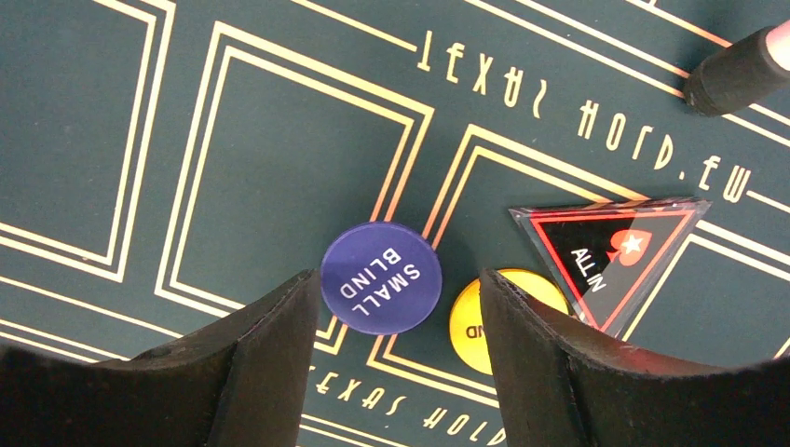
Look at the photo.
1. Operator check: the yellow disc at 468,334 left or right of TCP?
right
2. How far should I advance the hand so its fingertips are level with the blue disc at 379,264?
0.3 in
